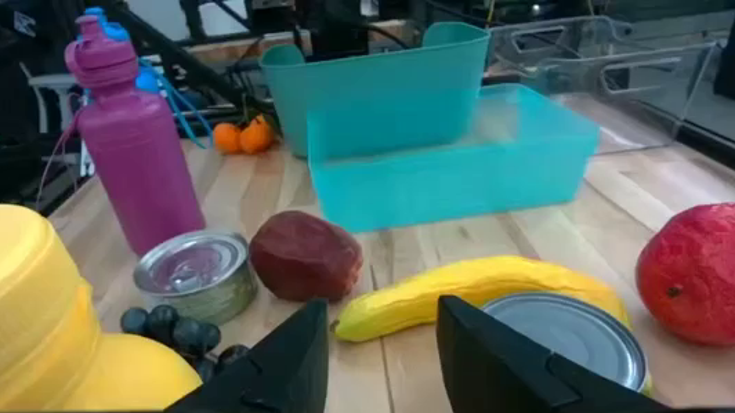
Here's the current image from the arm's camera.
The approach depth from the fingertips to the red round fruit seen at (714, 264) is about 11 cm.
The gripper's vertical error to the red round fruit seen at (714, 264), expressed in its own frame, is 3 cm down.
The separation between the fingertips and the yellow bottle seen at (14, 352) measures 7 cm.
